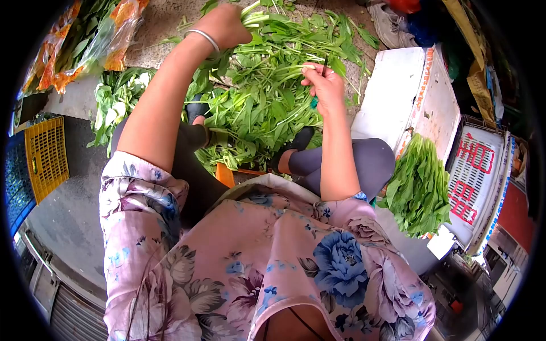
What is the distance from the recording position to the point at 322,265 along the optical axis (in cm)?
18.1

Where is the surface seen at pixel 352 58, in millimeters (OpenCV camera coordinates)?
(295, -450, 494)

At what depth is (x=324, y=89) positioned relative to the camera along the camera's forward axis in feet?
0.92

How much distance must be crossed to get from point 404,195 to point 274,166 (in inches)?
19.37

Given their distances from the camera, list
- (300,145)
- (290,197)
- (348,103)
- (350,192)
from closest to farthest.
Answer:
(350,192) < (290,197) < (348,103) < (300,145)

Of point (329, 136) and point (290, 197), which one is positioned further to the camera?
point (290, 197)

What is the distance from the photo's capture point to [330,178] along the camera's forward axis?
1.083 feet

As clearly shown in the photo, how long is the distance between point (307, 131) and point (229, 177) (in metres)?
0.34

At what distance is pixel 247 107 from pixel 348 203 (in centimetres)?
39.3

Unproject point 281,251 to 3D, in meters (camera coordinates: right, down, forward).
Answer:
(0.007, 0.074, 0.169)

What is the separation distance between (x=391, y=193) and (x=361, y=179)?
0.283 ft

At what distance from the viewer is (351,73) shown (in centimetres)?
52.5

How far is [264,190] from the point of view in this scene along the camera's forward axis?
425 mm

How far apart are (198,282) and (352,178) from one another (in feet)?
1.01

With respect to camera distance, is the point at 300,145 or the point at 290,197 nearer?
the point at 290,197

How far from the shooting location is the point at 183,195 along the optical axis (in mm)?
246

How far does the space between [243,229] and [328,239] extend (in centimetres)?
11.4

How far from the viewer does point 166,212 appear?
19.1 centimetres

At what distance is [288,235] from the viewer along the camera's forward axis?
21.0 cm

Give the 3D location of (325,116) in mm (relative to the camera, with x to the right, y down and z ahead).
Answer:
(100, -120, 312)

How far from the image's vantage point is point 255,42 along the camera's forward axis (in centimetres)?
39.1

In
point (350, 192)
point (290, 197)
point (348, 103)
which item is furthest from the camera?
point (348, 103)
